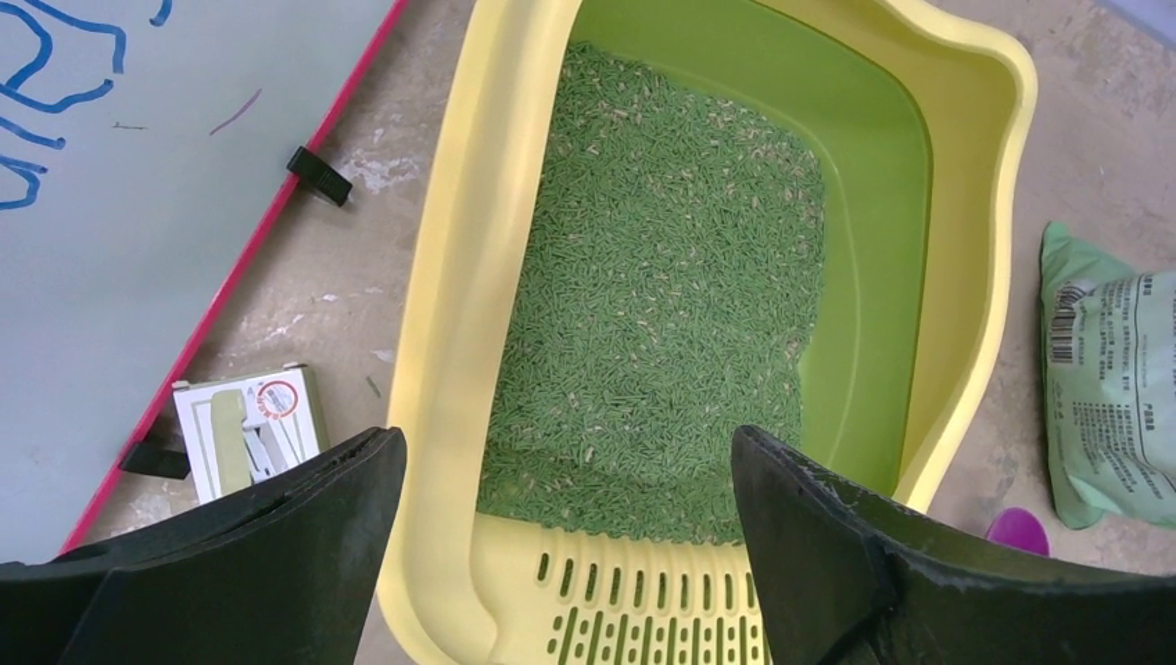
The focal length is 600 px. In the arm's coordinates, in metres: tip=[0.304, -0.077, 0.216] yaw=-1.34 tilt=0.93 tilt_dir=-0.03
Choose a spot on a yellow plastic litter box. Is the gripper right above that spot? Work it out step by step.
Yellow plastic litter box: pixel (463, 277)
Spot straight below the gripper: (465, 400)
Offset right in the picture ≈ -0.016 m
Offset up in the picture ≈ 0.051 m
Picture right, in the arm's axes = (cos(yaw), sin(yaw)) = (cos(-1.34), sin(-1.34)) = (0.229, -0.973)
Picture up, in the arm's axes = (-sin(yaw), cos(yaw)) = (0.973, 0.229)
Move = offset right · picture right + offset up · picture up = -0.016 · (0.229, -0.973) + 0.051 · (0.973, 0.229) = (0.046, 0.027) m
New position = tip + move = (0.304, -0.077) + (0.046, 0.027) = (0.350, -0.050) m
Length of the move = √(0.046² + 0.027²) = 0.053 m
Lined up (within 0.02 m)? 0.053 ≥ 0.02, so no
